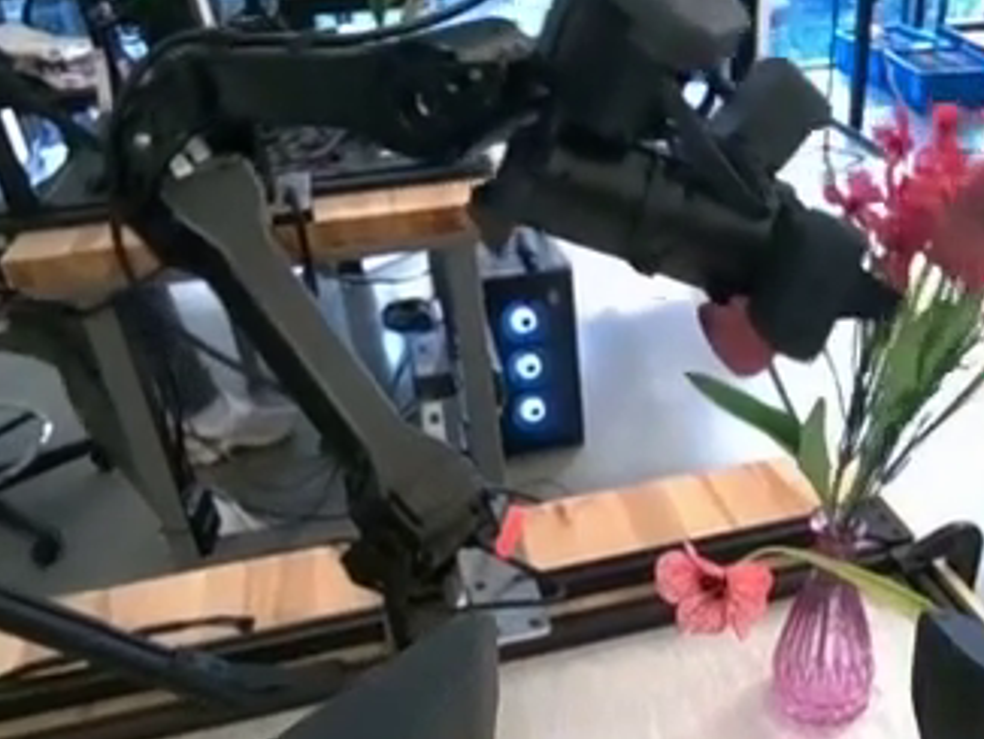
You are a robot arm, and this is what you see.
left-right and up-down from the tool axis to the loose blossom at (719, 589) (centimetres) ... right by 1.4 and down by 7.8
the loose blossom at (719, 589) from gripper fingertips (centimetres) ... 19.7
